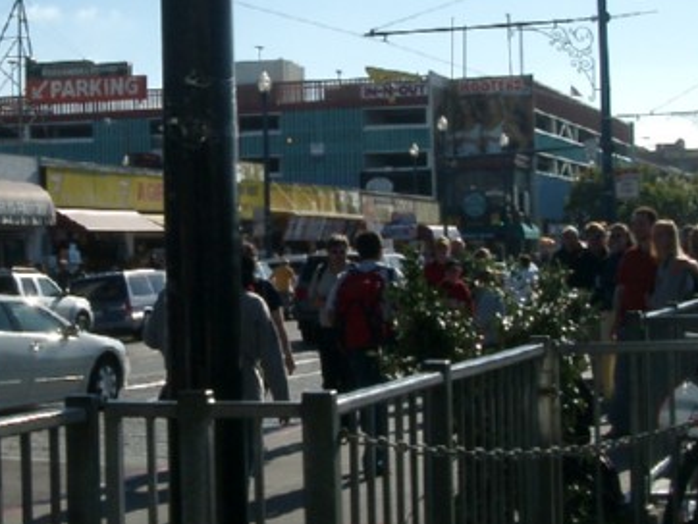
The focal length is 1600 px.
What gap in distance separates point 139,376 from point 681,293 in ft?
41.9

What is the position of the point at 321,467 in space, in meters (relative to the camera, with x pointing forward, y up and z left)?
(4.58, -0.59, 0.08)

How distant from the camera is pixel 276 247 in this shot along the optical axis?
59.7 m

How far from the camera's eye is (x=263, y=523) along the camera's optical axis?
15.6ft

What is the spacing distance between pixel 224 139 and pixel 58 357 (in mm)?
13057

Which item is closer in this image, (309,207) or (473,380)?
(473,380)

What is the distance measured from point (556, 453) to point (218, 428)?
5.77ft

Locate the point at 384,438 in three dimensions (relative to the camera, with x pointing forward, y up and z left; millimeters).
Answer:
(5028, -551, -110)

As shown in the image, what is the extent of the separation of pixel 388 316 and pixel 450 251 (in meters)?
0.73

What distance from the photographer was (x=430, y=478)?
5.36m

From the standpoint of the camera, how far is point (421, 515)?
559cm

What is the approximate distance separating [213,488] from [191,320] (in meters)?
0.66

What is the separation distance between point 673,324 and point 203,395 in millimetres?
5290

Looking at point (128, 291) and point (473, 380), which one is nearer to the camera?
point (473, 380)

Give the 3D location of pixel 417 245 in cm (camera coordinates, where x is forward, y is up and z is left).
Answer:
(1259, 13, -53)

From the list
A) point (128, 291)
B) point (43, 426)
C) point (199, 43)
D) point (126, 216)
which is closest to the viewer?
point (43, 426)

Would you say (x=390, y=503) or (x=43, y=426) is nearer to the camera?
(x=43, y=426)

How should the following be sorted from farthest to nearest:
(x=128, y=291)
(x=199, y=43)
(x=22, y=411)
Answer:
(x=128, y=291) → (x=22, y=411) → (x=199, y=43)

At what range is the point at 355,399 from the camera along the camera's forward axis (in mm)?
4721

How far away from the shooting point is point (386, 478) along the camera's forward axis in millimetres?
5180

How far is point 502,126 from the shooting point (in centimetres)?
8042

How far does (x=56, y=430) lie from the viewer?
14.5 ft

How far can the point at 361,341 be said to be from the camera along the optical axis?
12.0m
